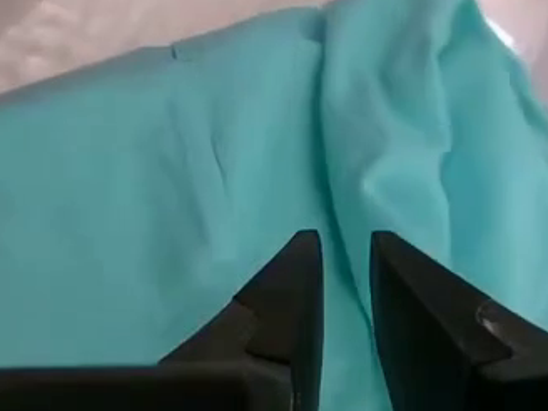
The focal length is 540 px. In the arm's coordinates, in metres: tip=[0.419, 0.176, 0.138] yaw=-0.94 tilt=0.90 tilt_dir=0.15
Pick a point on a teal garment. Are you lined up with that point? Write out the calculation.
Teal garment: at (35, 233)
Going straight down, the gripper lands at: (157, 329)
Error right in the picture ≈ -0.051 m
Error up in the picture ≈ 0.027 m
Picture right, in the arm's axes = (cos(yaw), sin(yaw)) = (cos(-0.94), sin(-0.94)) = (0.590, -0.808)
Picture up, in the arm's axes = (-sin(yaw), cos(yaw)) = (0.808, 0.590)
Move = error right × picture right + error up × picture up = -0.051 × (0.590, -0.808) + 0.027 × (0.808, 0.590) = (-0.008, 0.057) m
Goal = tip + move = (0.419, 0.176) + (-0.008, 0.057) = (0.411, 0.233) m
Length of the move = √((-0.008)² + 0.057²) = 0.058 m
Lined up (within 0.02 m)? 0.058 ≥ 0.02, so no
